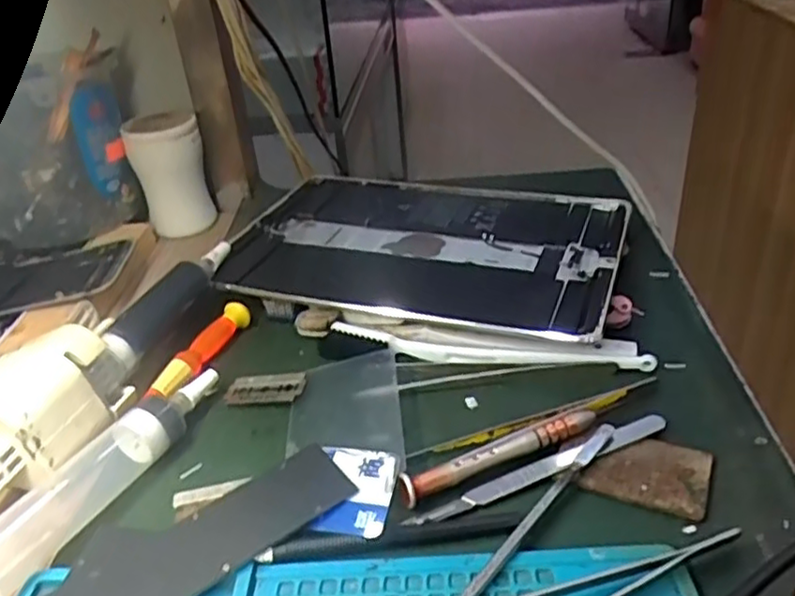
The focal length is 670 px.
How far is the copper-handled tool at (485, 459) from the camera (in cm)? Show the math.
Edges: (402, 493), (591, 410)
Actual size across the view: about 8.9 cm
Size in the image = sqrt((591 - 402)^2 + (493 - 410)^2) = 206 px
Distance = focal length * actual size / size in the image = 670 * 8.9 / 206 = 28.9 cm
